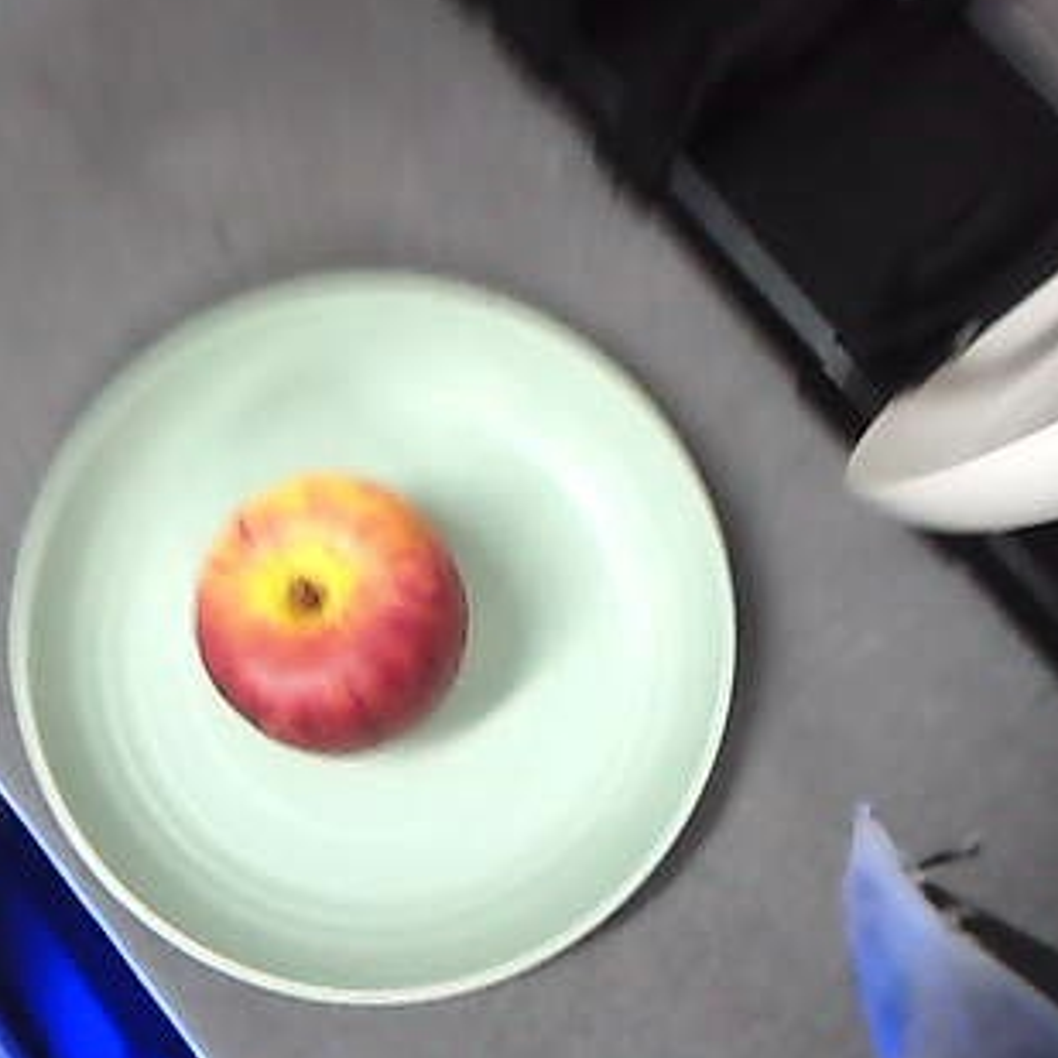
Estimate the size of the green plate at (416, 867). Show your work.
Real size ≈ 20.7 cm
Edge pixels: (373, 275), (373, 1001)
Apparent size = 1001 − 275 = 726 px
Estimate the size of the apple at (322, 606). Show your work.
Real size ≈ 7.1 cm
Edge pixels: (233, 517), (427, 711)
Apparent size = √((427 − 233)² + (711 − 517)²) = 274 px
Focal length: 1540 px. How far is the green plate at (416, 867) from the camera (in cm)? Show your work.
Depth = focal length × real size / apparent size = 1540 × 20.7 / 726 = 43.9 cm
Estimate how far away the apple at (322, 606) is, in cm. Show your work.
Depth = focal length × real size / apparent size = 1540 × 7.1 / 274 = 39.9 cm
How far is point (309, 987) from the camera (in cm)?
41.0
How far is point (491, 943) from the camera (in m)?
0.42
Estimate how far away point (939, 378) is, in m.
0.38
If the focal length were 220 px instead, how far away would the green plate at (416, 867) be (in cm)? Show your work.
Depth = focal length × real size / apparent size = 220 × 20.7 / 726 = 6.3 cm
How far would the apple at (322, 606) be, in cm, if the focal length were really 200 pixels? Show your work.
Depth = focal length × real size / apparent size = 200 × 7.1 / 274 = 5.2 cm
